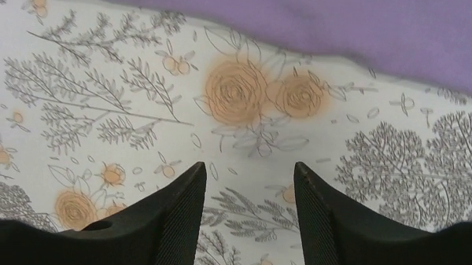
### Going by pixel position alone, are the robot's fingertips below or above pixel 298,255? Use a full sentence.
In the shot, the robot's fingertips are above pixel 298,255.

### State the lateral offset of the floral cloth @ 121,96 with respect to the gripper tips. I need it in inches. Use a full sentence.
Measured left/right from the fingertips, the floral cloth @ 121,96 sits 3.6 inches left.

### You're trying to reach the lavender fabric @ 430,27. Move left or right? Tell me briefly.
Measured against the claw, the lavender fabric @ 430,27 lies right.

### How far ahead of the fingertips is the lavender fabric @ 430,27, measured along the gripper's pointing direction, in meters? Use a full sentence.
The remaining forward travel before the fingers are even with the lavender fabric @ 430,27 is 0.068 meters.

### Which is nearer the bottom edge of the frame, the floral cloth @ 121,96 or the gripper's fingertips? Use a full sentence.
The gripper's fingertips are nearer the bottom of the frame than the floral cloth @ 121,96.

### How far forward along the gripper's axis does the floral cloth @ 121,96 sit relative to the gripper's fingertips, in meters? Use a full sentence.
The remaining forward travel before the fingers are even with the floral cloth @ 121,96 is 0.076 meters.

